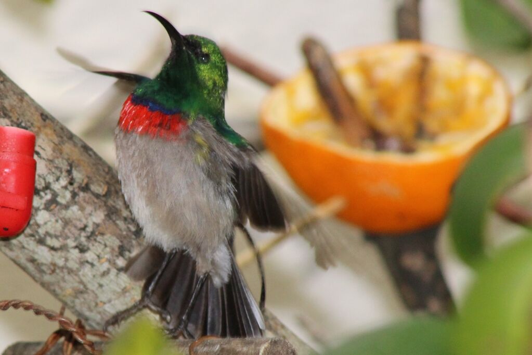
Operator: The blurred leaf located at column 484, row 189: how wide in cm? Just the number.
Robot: 2.9
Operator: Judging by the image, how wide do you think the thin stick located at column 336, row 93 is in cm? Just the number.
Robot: 0.9
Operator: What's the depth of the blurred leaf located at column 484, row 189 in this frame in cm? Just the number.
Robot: 27.5
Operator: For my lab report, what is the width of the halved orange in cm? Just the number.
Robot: 6.7
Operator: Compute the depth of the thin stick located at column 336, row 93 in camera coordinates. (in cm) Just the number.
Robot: 34.9
